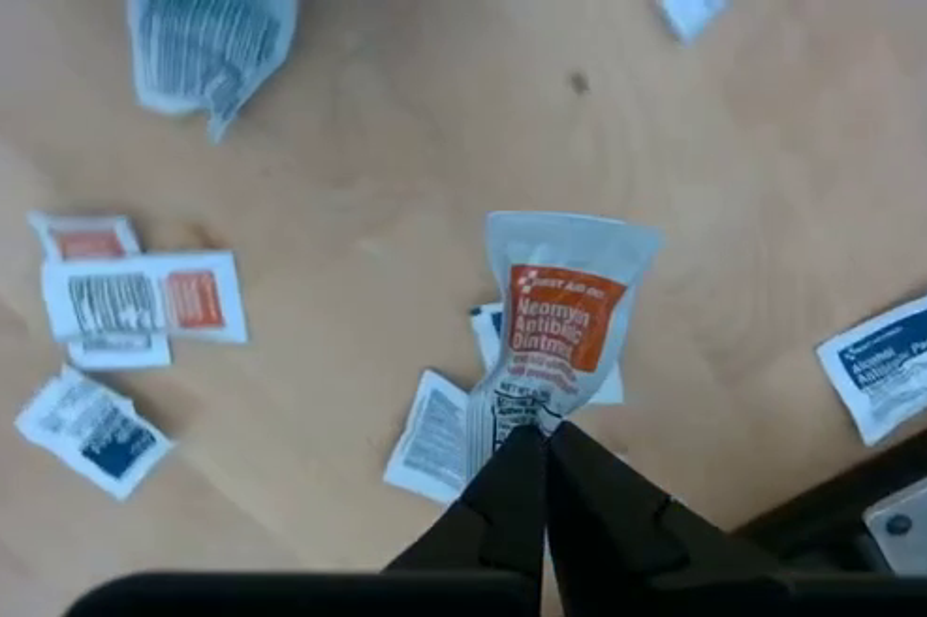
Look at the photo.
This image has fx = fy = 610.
Query: What's the actual width across the blue-printed packet seen at (x=78, y=420)? Tell me briefly.
Result: About 4.8 cm across.
Query: What's the depth to the blue-printed packet seen at (x=78, y=420)? Tell me briefly.
Result: The camera is 22.7 cm from the blue-printed packet seen at (x=78, y=420).
